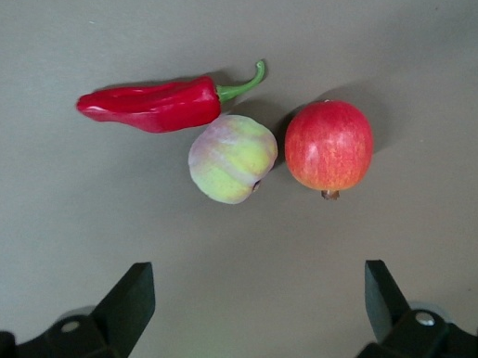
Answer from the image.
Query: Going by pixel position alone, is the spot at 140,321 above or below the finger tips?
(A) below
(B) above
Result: A
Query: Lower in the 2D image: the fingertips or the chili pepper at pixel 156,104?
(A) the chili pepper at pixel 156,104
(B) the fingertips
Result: B
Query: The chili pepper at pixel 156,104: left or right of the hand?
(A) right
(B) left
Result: B
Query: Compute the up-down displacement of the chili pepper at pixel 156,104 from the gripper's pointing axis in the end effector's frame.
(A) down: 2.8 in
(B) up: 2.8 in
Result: B
